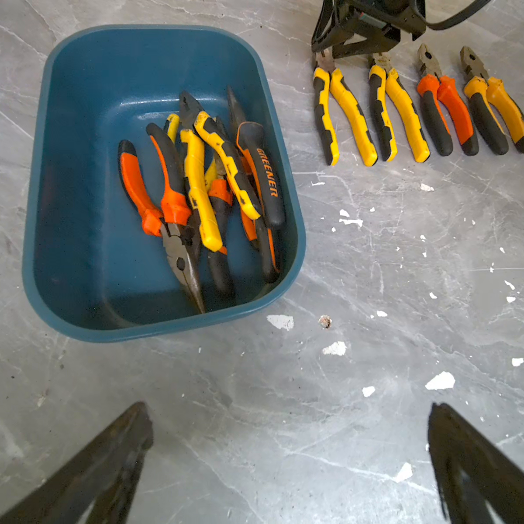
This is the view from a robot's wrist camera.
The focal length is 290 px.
<question>A point one quarter of the way from the yellow-and-black pliers at x=482, y=90 toward the yellow-handled pliers at x=328, y=79 lies on which side of the yellow-and-black pliers at x=482, y=90, right or left?</question>
<answer>left</answer>
<question>Which way could the yellow-handled pliers at x=328, y=79 slide in the image and risk hitting the yellow-and-black pliers at x=482, y=90, right or left?</question>
<answer>right</answer>
